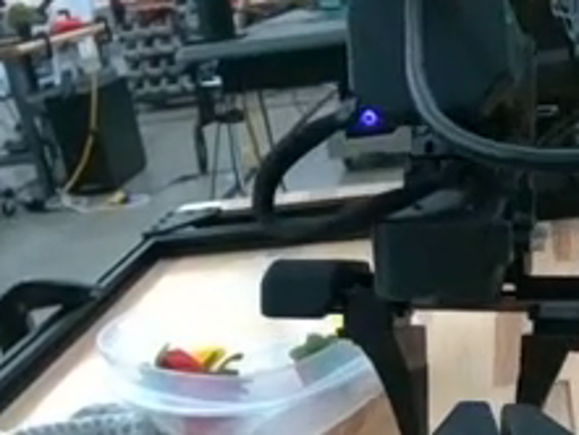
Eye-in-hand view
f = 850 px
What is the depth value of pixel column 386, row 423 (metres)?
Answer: 0.463 m
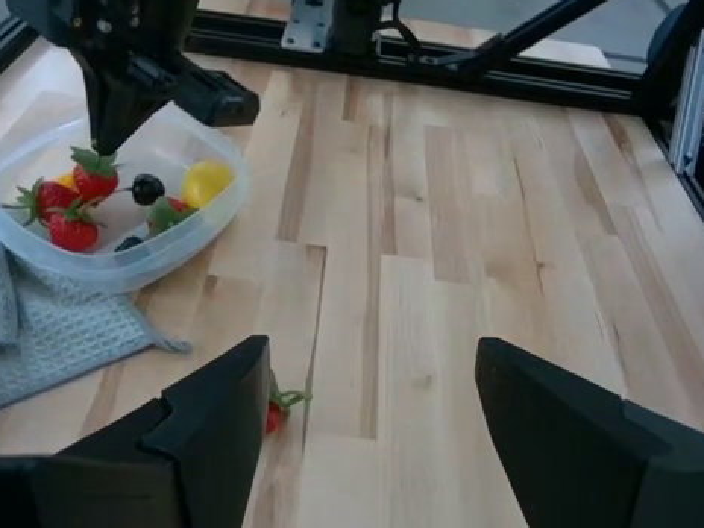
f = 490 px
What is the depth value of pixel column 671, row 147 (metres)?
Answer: 0.577 m
